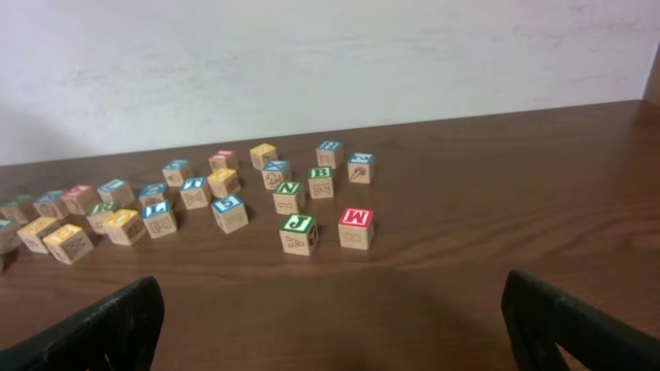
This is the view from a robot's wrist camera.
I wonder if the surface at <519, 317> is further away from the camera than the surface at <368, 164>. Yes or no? no
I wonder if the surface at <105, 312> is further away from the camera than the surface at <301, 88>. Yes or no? no
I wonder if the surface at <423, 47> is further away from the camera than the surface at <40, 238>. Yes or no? yes
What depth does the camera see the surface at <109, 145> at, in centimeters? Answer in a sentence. I'd estimate 62.8 centimetres.
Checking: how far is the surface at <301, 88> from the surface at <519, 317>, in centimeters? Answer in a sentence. I get 53.5 centimetres.
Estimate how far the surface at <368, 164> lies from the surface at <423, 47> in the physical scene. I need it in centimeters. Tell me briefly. Looks like 24.4 centimetres.
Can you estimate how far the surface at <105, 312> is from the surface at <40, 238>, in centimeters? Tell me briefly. roughly 42.4 centimetres
